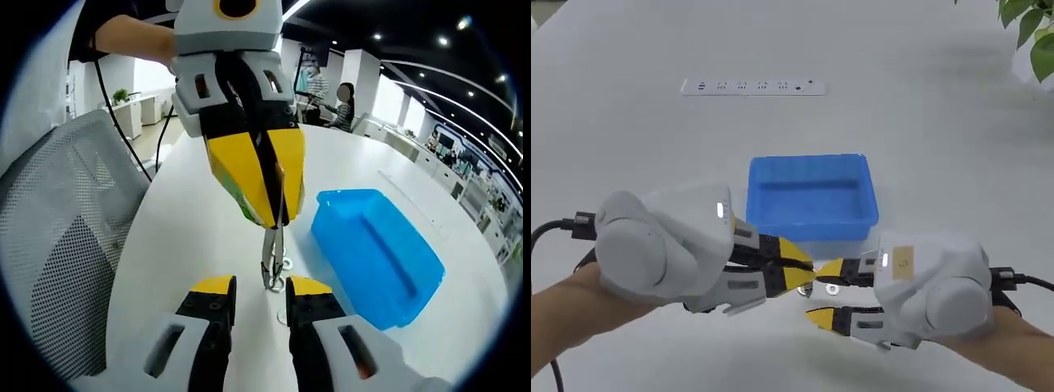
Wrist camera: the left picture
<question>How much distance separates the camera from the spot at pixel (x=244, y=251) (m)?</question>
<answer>0.175</answer>
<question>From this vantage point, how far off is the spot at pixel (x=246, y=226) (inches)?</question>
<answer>8.0</answer>
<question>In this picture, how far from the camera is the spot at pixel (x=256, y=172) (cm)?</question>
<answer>7.6</answer>
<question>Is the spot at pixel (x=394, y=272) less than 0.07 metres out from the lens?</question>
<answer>no</answer>
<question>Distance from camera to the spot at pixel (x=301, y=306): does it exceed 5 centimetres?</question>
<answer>yes</answer>
